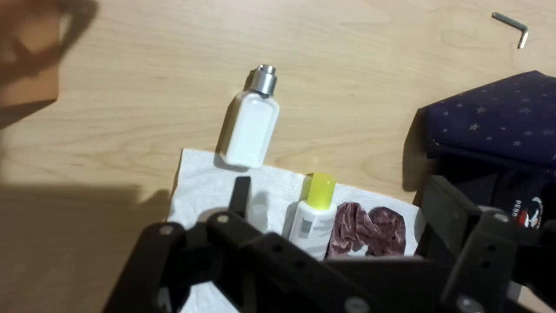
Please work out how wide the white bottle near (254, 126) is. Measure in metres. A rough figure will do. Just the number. 0.04
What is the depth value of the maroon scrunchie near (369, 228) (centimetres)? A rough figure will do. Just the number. 31
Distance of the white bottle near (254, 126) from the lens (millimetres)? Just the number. 244
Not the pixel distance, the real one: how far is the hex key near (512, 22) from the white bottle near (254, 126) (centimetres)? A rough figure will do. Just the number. 31
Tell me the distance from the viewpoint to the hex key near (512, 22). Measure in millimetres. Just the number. 338
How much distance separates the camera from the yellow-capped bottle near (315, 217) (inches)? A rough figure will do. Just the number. 11
